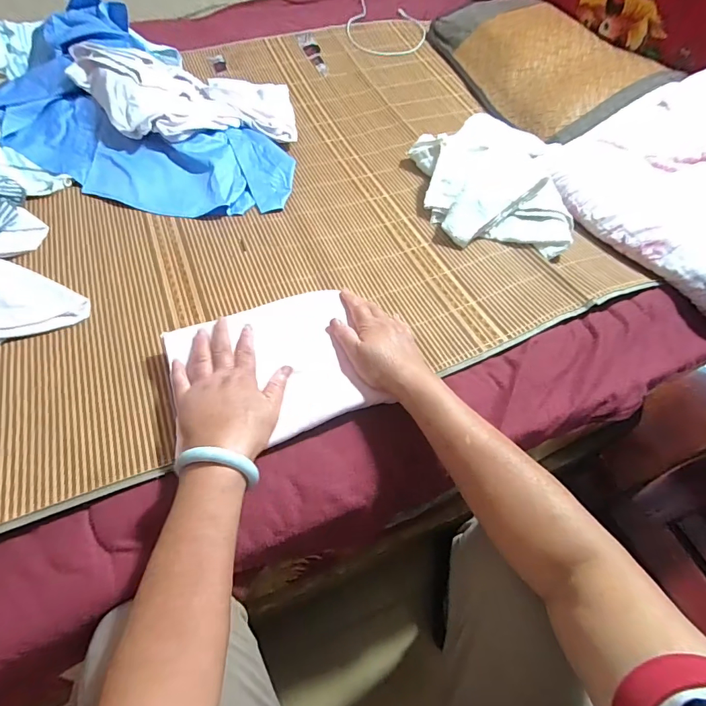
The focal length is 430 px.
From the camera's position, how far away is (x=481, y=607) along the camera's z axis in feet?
1.355

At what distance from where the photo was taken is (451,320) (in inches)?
23.11

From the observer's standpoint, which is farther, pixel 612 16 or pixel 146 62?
pixel 612 16

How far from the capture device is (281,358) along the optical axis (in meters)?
0.495

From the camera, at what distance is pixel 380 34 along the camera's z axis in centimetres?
109.4

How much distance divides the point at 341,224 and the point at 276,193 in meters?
0.126

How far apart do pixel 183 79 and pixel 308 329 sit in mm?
647

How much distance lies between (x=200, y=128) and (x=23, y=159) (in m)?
0.294

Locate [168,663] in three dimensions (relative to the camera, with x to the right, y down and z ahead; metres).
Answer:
(-0.129, 0.216, 0.297)

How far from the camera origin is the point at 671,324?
0.595 meters

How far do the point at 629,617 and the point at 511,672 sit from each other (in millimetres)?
153

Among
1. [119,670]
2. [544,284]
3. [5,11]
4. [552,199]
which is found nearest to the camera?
[119,670]

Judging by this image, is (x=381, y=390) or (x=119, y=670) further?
(x=381, y=390)

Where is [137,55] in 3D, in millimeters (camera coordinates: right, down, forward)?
(-390, -538, 772)

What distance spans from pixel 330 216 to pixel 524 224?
1.024ft

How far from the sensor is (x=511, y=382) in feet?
1.709

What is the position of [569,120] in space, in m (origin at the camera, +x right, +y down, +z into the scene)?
(0.419, -0.449, 0.825)

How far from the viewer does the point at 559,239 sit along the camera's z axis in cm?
64.5

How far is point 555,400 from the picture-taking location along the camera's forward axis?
0.530 m

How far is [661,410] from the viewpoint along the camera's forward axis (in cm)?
44.0

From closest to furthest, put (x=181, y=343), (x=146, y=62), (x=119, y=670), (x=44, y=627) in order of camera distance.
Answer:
1. (x=119, y=670)
2. (x=44, y=627)
3. (x=181, y=343)
4. (x=146, y=62)

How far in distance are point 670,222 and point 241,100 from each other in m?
0.756
